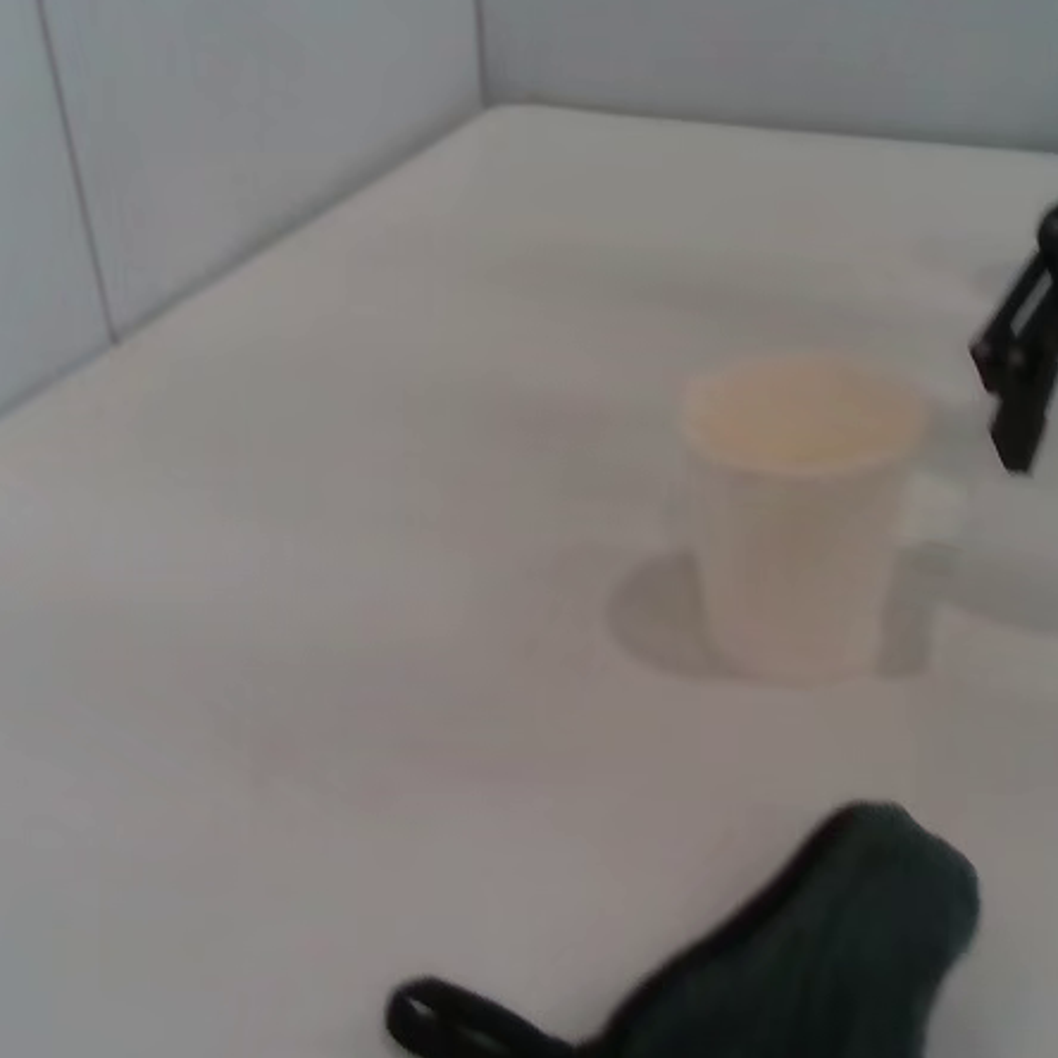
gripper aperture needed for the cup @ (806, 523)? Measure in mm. roughly 60 mm
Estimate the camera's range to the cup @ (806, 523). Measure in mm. roughly 394 mm
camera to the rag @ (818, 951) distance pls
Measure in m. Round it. roughly 0.32 m
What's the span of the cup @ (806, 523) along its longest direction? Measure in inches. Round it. roughly 4 in
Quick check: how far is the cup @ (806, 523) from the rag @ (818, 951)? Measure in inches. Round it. roughly 5 in
